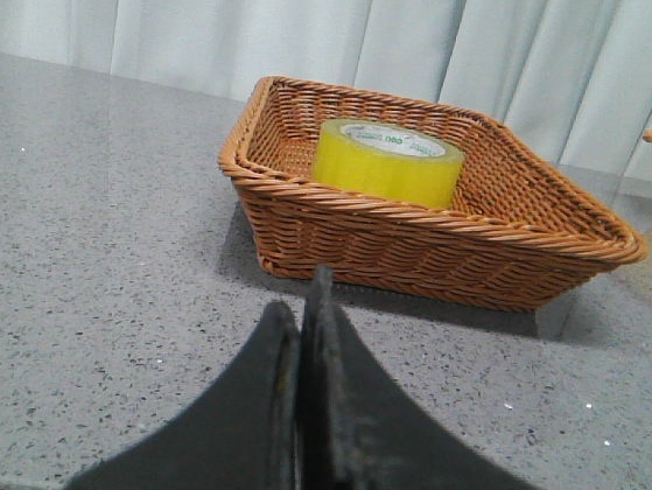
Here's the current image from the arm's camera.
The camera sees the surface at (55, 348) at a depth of 24 cm.
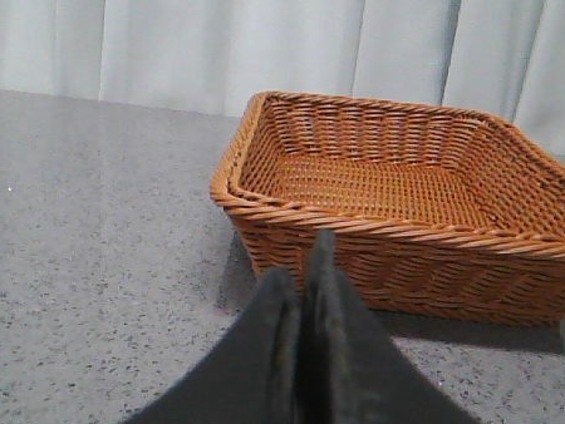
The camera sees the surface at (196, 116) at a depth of 78 cm.
